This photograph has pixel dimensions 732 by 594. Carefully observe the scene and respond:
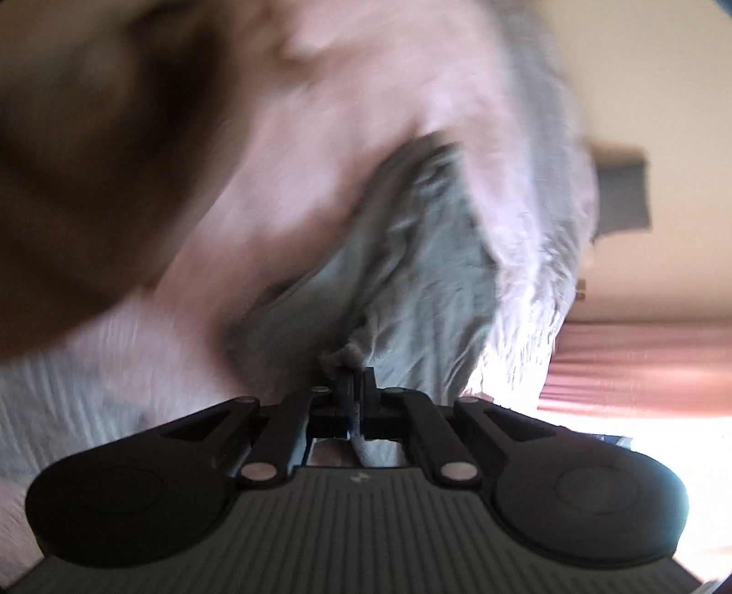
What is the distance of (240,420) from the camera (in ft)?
0.260

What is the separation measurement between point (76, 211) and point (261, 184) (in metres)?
0.097

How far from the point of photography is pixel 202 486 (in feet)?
0.170

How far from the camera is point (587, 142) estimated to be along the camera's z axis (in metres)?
1.141

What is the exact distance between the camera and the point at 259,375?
150 mm

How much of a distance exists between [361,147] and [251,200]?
109 millimetres

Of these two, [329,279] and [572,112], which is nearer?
[329,279]

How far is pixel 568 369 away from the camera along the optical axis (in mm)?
1700

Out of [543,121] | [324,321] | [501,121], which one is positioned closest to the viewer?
[324,321]

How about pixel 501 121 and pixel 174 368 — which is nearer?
pixel 174 368

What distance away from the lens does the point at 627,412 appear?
1.302m

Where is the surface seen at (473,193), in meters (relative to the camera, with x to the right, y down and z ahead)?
(0.140, -0.133, 0.412)

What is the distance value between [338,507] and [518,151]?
0.889 m

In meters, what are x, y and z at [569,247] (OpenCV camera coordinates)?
(0.825, -0.196, 1.200)

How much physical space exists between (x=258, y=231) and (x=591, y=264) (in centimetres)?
201.3

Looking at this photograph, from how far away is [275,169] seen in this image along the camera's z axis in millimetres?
158

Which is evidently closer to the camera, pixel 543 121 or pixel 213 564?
pixel 213 564

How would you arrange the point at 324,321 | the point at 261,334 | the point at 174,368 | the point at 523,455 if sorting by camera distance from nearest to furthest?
the point at 523,455, the point at 174,368, the point at 261,334, the point at 324,321

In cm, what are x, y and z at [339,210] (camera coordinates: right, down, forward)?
(-1.6, -5.2, 20.3)

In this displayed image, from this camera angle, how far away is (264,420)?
85mm

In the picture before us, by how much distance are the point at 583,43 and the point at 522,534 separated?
74.64 inches

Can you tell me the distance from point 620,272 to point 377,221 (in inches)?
84.36

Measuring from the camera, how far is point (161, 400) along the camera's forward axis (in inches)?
4.27
